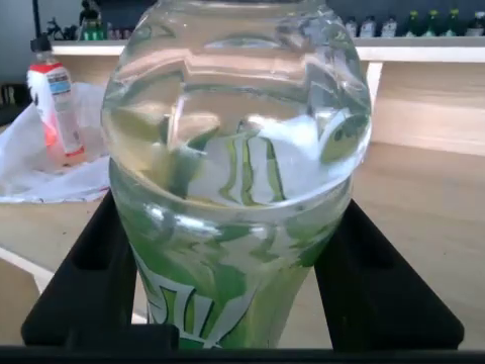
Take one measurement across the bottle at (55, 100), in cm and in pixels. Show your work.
Real span ≈ 5.8 cm
Edges: (36, 106), (72, 95)
Apparent span = sqrt((72 - 36)^2 + (106 - 95)^2) = 38 px
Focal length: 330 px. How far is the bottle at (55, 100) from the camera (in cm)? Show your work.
Depth = focal length * real span / apparent span = 330 * 5.8 / 38 = 50.4 cm
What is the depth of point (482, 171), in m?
0.46
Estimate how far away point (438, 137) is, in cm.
51.9
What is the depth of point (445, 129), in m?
0.51
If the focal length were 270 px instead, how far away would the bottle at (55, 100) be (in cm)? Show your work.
Depth = focal length * real span / apparent span = 270 * 5.8 / 38 = 41.2 cm
